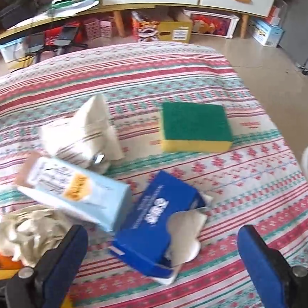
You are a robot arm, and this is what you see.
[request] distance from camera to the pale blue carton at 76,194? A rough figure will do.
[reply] 191 millimetres
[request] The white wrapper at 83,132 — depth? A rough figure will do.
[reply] 226 millimetres
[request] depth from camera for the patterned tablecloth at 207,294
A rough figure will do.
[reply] 179 millimetres
